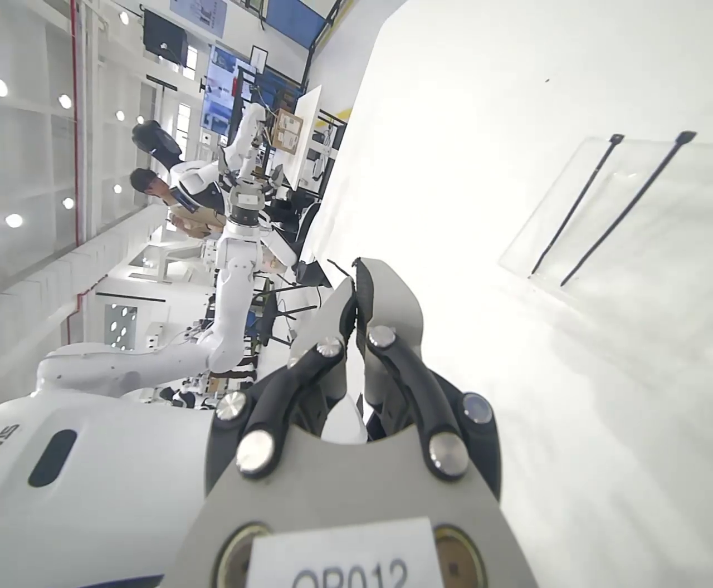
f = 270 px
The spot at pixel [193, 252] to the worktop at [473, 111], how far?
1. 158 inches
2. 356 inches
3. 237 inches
3.
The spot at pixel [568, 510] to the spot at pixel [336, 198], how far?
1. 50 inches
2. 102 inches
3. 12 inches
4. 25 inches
4.
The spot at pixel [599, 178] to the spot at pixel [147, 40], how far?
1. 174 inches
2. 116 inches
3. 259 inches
3.
